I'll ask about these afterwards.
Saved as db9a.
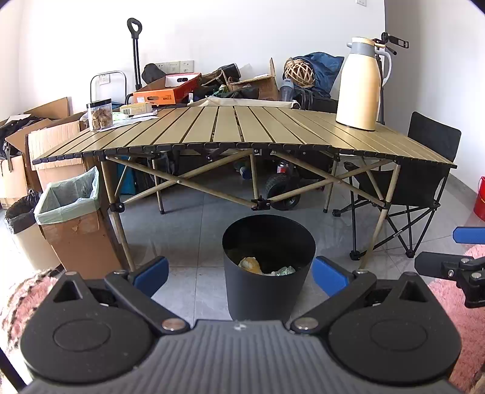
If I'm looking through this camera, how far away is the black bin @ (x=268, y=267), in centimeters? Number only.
69.3
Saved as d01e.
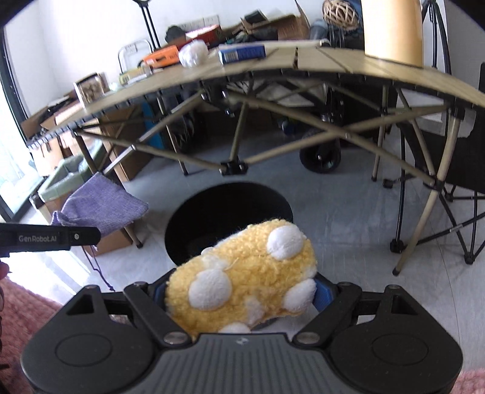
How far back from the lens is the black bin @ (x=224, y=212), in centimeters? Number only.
48.9
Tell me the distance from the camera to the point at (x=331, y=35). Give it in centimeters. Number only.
49.9
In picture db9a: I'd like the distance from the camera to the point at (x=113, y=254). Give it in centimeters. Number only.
64.7
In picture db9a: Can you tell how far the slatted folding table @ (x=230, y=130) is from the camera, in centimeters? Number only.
50.1
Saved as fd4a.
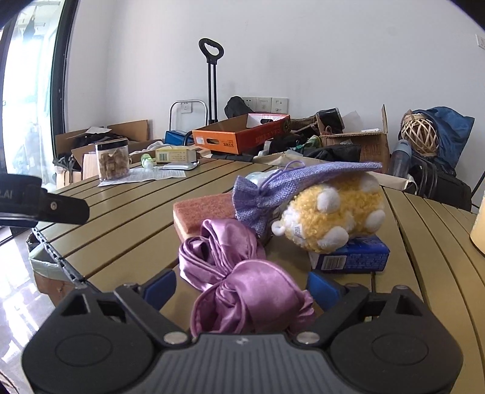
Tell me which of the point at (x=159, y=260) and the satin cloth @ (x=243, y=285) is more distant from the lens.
point at (x=159, y=260)
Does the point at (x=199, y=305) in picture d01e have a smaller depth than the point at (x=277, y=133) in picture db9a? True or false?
True
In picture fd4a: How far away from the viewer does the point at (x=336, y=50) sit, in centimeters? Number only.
80.8
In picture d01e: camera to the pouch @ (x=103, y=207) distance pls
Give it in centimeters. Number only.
24.7
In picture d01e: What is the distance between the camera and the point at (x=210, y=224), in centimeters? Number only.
49.2
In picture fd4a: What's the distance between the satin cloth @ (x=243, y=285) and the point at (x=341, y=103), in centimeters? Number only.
111.5
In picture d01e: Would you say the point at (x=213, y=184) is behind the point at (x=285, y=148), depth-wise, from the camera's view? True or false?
True
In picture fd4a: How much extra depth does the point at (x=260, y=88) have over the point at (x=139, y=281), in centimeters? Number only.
88.2
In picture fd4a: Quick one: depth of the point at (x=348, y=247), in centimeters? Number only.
18.7
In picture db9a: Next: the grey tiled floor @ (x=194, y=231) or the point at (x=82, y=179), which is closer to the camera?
point at (x=82, y=179)
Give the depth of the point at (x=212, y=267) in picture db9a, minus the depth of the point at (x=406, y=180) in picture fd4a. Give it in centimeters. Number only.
29.8
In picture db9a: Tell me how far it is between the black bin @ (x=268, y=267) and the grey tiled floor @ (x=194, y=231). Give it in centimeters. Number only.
41.7
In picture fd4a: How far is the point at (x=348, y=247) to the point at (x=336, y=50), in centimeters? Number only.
112.1
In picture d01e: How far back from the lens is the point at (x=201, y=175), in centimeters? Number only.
100.3
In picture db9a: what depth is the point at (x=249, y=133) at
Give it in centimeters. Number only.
47.6
